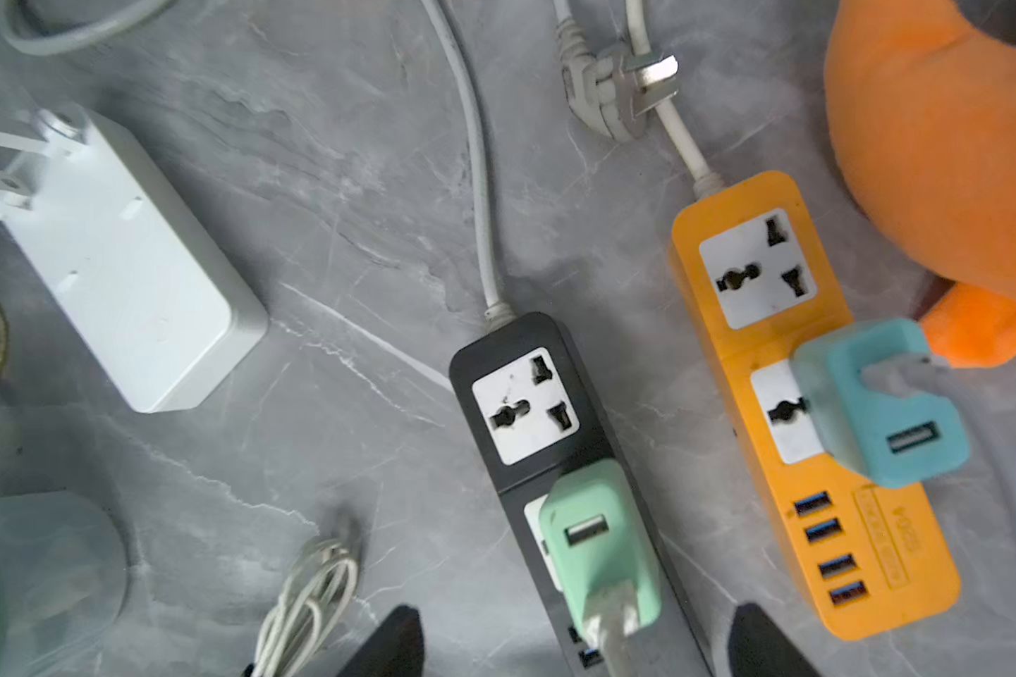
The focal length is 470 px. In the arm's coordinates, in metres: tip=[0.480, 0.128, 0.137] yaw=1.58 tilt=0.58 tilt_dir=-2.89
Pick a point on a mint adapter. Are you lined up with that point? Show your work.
Mint adapter: pixel (599, 542)
Going straight down, the gripper lands at: (587, 565)
Error right in the image ≈ 0.003 m
Error up in the image ≈ 0.006 m
Image right, in the arm's axes = (cos(yaw), sin(yaw)) = (cos(1.58), sin(1.58)) = (-0.009, 1.000)
Image up, in the arm's axes = (-sin(yaw), cos(yaw)) = (-1.000, -0.009)
Move = error right * image right + error up * image up = 0.003 * (-0.009, 1.000) + 0.006 * (-1.000, -0.009) = (-0.006, 0.003) m
Target = tip + move = (0.480, 0.128) + (-0.006, 0.003) = (0.474, 0.131) m
Length of the move = sqrt((-0.006)^2 + 0.003^2) = 0.007 m
Lined up (within 0.02 m)? 0.007 < 0.02, so yes
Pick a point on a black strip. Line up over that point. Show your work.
Black strip: pixel (508, 331)
Going straight down, the gripper lands at: (587, 565)
Error right in the image ≈ -0.037 m
Error up in the image ≈ 0.070 m
Image right, in the arm's axes = (cos(yaw), sin(yaw)) = (cos(1.58), sin(1.58)) = (-0.009, 1.000)
Image up, in the arm's axes = (-sin(yaw), cos(yaw)) = (-1.000, -0.009)
Move = error right * image right + error up * image up = -0.037 * (-0.009, 1.000) + 0.070 * (-1.000, -0.009) = (-0.070, -0.038) m
Target = tip + move = (0.480, 0.128) + (-0.070, -0.038) = (0.410, 0.090) m
Length of the move = sqrt((-0.070)^2 + (-0.038)^2) = 0.080 m
Lined up already (within 0.02 m)? 0.080 >= 0.02, so no
